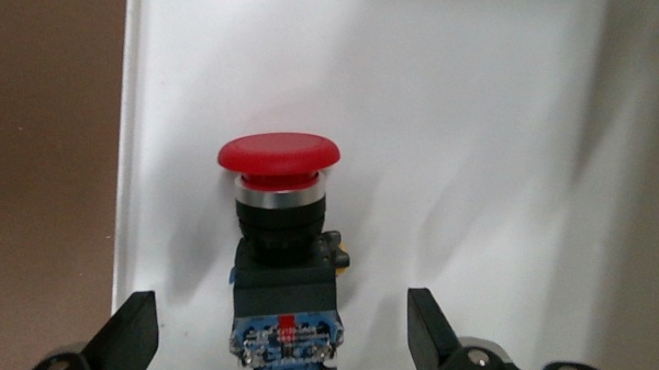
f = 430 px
Q: Is the red cap less than 5 inches from where the fingers end?
a. Yes
b. No
A: a.
